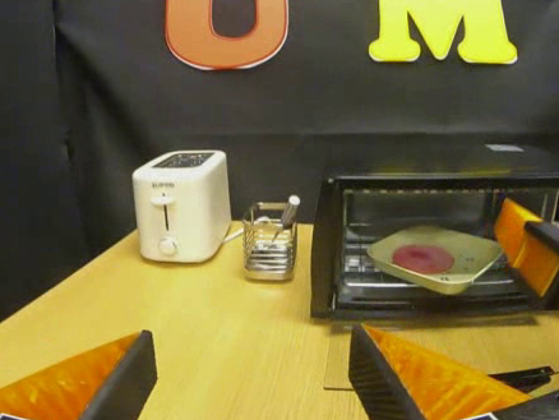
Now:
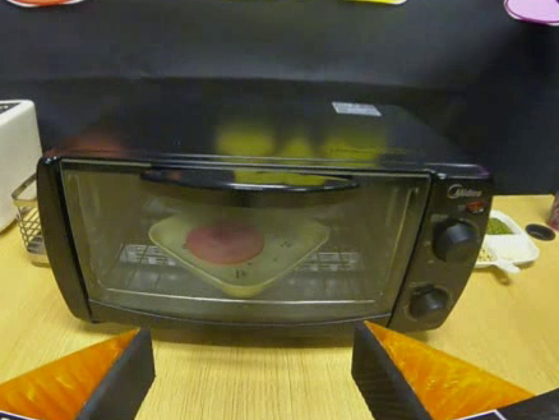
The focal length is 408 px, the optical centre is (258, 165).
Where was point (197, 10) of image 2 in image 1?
[352, 76]
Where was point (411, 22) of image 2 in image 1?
[523, 78]
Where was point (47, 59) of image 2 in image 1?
[225, 117]
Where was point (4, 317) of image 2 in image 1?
[239, 320]
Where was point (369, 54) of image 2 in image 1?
[494, 107]
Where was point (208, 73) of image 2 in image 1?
[368, 128]
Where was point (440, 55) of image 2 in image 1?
[548, 104]
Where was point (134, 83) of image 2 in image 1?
[306, 137]
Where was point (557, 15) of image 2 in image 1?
out of view
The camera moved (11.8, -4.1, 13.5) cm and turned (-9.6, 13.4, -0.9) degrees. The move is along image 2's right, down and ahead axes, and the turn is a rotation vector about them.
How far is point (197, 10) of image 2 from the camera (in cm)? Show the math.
Same point in image 1: (352, 76)
Lens distortion: too large to triangulate
Estimated depth ≈ 62.0 cm
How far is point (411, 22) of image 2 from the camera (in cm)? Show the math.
Same point in image 1: (523, 78)
Lens distortion: too large to triangulate
Estimated depth ≈ 63.3 cm
